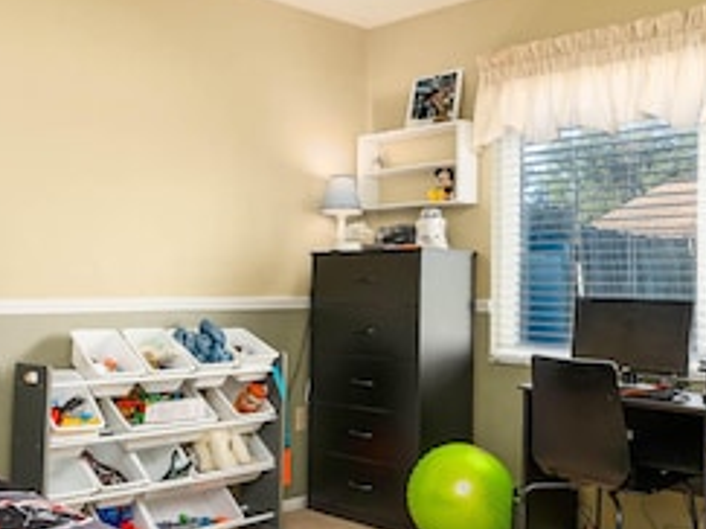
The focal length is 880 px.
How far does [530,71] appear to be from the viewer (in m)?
4.16

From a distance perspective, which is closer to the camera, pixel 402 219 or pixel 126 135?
pixel 126 135

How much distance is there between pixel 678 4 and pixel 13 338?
3.08m

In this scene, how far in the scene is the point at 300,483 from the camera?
14.9 feet

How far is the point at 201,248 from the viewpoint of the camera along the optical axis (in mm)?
4257

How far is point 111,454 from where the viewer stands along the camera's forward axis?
3.66 m

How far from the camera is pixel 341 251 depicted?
443 cm

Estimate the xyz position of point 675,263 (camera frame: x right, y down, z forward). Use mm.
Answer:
(1371, -5, 3818)

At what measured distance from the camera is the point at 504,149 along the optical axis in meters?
4.35

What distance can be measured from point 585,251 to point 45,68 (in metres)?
2.52

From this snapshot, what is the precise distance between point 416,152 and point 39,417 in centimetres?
242

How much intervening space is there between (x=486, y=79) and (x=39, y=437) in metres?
2.61

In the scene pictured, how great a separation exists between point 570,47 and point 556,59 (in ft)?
0.27

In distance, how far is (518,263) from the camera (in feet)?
14.3

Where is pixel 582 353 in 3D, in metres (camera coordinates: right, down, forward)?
(0.96, 0.37, 3.74)

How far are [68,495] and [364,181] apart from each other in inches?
92.1

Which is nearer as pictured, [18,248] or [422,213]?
[18,248]

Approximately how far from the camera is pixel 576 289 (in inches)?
163

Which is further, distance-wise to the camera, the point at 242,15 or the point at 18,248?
the point at 242,15

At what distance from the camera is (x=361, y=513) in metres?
4.27

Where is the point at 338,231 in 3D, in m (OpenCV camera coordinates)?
(-0.08, -0.18, 4.79)
